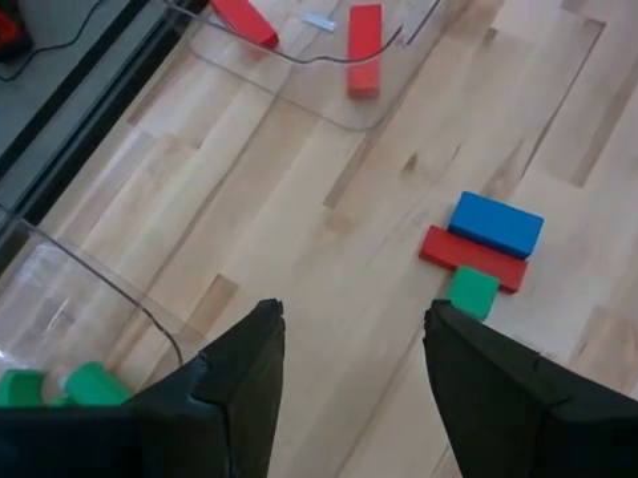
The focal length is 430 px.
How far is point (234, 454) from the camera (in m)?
0.06
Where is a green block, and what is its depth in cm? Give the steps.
Pixel: (473, 287)
Endpoints: (451, 284), (493, 301)
Size in pixels = sqrt((493 - 451)^2 + (301 - 284)^2) = 45 px
Actual size: about 3.0 cm
Distance from the camera = focal length * actual size / size in pixels = 430 * 3.0 / 45 = 28.7 cm
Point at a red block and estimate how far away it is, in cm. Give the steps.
Pixel: (449, 250)
Endpoints: (425, 241), (521, 279)
Size in pixels = sqrt((521 - 425)^2 + (279 - 241)^2) = 103 px
Actual size: about 7.3 cm
Distance from the camera = focal length * actual size / size in pixels = 430 * 7.3 / 103 = 30.5 cm
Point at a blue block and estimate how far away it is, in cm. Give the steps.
Pixel: (491, 223)
Endpoints: (455, 210), (536, 240)
Size in pixels = sqrt((536 - 455)^2 + (240 - 210)^2) = 86 px
Actual size: about 5.9 cm
Distance from the camera = focal length * actual size / size in pixels = 430 * 5.9 / 86 = 29.5 cm
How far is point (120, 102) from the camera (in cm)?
42.1
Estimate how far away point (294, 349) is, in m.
0.34
